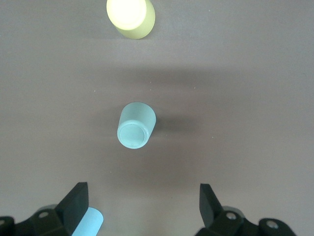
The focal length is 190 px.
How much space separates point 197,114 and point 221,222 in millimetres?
314

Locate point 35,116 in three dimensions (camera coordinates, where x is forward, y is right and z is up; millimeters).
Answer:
(416, -272, 6)

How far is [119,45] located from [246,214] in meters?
0.52

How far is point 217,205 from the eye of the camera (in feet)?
0.38

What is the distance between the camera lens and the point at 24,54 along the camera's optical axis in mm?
370

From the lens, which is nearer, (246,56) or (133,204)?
(246,56)

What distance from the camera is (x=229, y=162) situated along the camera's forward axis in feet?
1.45

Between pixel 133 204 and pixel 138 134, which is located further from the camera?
pixel 133 204

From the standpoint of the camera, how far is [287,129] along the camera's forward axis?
408 millimetres

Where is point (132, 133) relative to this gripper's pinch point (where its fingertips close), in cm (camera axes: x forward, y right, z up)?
(16.7, -3.4, 3.5)

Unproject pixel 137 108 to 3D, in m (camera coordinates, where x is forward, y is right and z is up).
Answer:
(0.375, -0.041, 0.020)

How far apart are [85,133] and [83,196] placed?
1.005ft

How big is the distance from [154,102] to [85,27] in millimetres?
192

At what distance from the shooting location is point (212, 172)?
45.3 centimetres

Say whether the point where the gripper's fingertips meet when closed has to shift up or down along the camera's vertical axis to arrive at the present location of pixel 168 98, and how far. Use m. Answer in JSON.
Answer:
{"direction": "up", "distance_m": 0.100}

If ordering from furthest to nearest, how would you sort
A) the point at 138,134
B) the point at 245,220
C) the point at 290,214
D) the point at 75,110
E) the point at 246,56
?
the point at 290,214, the point at 75,110, the point at 246,56, the point at 138,134, the point at 245,220

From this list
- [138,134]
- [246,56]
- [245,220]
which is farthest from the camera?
[246,56]

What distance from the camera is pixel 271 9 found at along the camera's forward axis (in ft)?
1.08

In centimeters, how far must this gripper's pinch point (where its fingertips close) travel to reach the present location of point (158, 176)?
30.9

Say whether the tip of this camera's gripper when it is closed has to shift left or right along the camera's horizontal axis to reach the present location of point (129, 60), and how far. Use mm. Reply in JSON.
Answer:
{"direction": "left", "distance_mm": 45}

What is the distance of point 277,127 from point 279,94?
0.07 metres

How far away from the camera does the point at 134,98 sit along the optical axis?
0.40m

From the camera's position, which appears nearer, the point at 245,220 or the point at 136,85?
the point at 245,220

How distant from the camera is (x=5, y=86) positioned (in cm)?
39.5

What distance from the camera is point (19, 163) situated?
463 millimetres

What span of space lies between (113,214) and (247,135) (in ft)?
1.32

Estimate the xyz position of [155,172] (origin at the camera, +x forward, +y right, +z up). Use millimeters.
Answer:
(459, -7, -130)
